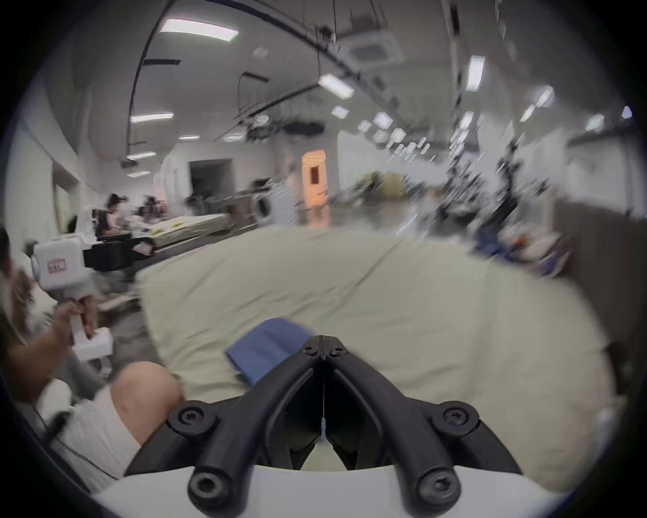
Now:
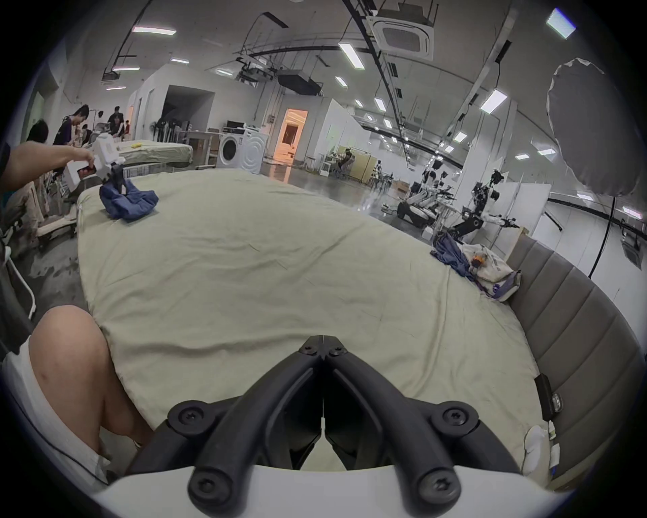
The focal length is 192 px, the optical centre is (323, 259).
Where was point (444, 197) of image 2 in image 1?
[477, 186]
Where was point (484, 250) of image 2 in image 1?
[525, 227]
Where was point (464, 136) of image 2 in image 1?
[470, 117]
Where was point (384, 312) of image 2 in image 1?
[422, 327]
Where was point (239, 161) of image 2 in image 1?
[276, 215]
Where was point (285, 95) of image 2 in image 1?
[295, 142]
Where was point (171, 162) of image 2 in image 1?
[212, 232]
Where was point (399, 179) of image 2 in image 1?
[431, 184]
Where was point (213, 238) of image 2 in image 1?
[259, 294]
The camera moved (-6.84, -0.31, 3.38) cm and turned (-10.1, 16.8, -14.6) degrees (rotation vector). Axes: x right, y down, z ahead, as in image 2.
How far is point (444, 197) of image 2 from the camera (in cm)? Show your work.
Same point in image 1: (477, 186)
Lens distortion: too large to triangulate
Depth by eye ≈ 363.7 cm
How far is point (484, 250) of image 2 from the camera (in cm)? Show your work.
Same point in image 1: (525, 227)
Lens distortion: too large to triangulate
Depth by eye ≈ 77.6 cm
